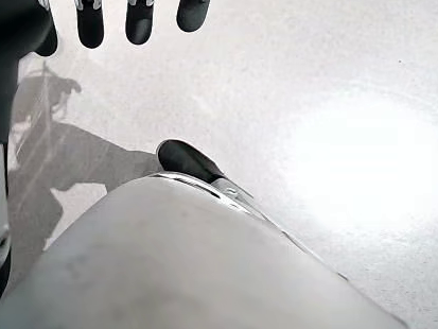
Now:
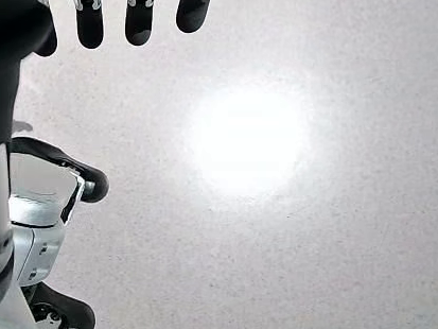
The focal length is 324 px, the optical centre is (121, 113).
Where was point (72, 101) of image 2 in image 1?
[230, 115]
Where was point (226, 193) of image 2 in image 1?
[379, 256]
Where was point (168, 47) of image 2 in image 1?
[353, 83]
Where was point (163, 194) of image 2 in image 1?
[306, 234]
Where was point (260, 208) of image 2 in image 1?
[415, 283]
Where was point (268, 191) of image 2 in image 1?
[432, 269]
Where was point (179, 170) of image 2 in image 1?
[331, 216]
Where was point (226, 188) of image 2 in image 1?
[381, 250]
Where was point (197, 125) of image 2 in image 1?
[366, 176]
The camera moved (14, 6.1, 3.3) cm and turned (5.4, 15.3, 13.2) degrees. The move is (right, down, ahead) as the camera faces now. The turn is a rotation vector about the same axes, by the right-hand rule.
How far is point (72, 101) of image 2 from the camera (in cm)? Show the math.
Match in image 1: (230, 115)
Lens distortion: small
Corrected for the turn = (230, 115) rotated by (-5.4, -15.3, -13.2) degrees = (142, 131)
Parallax in x = 142 - 72 = 70 px
Pixels from centre = 142 - 121 = 21 px
Depth = (focal length * move right - pixels from centre * move ahead) / parallax = (324 * 14 - 21 * 3.3) / 70 = (4536 - 69.3) / 70 = 4466.7 / 70 = 63.8 cm
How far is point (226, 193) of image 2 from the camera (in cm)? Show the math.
Match in image 1: (379, 256)
Lens distortion: small
Corrected for the turn = (379, 256) rotated by (-5.4, -15.3, -13.2) degrees = (291, 220)
Parallax in x = 291 - 226 = 65 px
Pixels from centre = 291 - 121 = 170 px
Depth = (focal length * move right - pixels from centre * move ahead) / parallax = (324 * 14 - 170 * 3.3) / 65 = (4536 - 561) / 65 = 3975 / 65 = 61.2 cm
